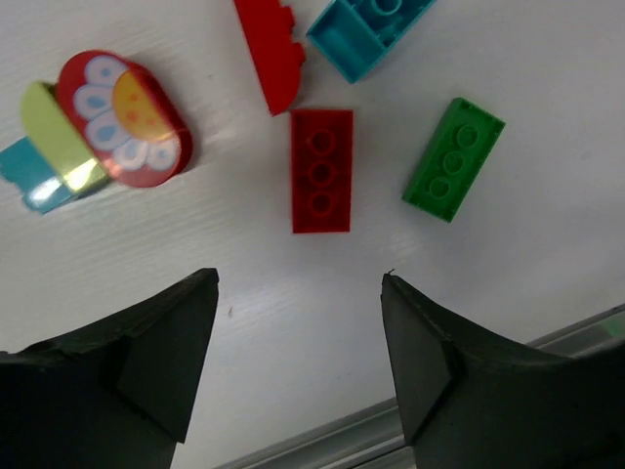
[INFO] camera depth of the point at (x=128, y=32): 18.8 centimeters
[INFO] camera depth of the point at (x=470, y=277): 25.1 centimeters
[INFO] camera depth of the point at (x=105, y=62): 16.3 centimeters
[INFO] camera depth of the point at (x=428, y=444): 8.9 centimeters
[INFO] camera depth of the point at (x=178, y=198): 21.5 centimeters
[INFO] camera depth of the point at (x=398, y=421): 28.9 centimeters
